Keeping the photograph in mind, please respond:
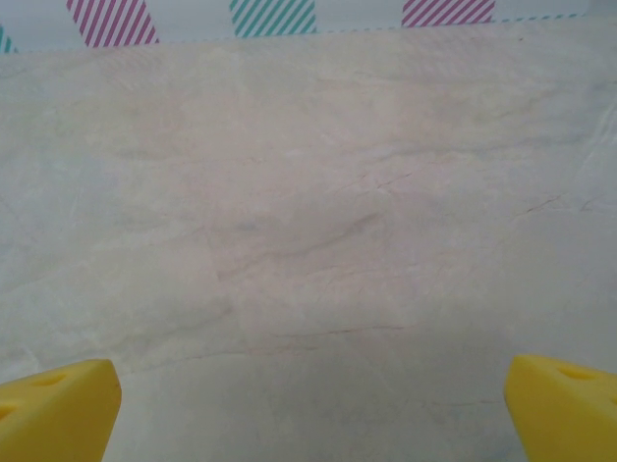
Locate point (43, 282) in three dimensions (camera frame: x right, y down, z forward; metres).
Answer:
(-0.146, 0.029, 0.209)

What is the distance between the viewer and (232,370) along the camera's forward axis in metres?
0.169

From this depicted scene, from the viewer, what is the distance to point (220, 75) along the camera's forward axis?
0.345 m

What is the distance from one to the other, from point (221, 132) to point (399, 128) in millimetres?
129

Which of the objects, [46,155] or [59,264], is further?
[46,155]

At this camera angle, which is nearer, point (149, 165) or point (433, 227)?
point (433, 227)

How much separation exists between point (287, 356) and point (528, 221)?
14.7 centimetres

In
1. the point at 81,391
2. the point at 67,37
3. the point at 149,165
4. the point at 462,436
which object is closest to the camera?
the point at 81,391

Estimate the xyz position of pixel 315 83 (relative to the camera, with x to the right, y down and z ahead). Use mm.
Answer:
(6, -122, 320)

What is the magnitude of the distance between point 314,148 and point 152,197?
0.112m

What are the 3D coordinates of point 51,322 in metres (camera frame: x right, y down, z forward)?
(-0.130, 0.046, 0.193)

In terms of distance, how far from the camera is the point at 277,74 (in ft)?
1.102

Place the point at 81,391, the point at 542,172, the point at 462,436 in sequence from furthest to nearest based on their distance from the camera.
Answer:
the point at 542,172
the point at 462,436
the point at 81,391

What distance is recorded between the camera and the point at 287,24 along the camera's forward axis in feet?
1.313

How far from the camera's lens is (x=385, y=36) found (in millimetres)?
365

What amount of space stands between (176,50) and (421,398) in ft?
1.267

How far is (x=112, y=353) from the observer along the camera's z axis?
0.181 meters

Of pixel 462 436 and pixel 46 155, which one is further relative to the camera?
pixel 46 155

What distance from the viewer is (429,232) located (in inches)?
8.22

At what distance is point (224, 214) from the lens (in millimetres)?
231

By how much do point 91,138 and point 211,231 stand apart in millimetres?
153

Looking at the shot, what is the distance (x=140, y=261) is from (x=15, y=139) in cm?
19.3

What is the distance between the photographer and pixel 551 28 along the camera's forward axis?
1.137 ft
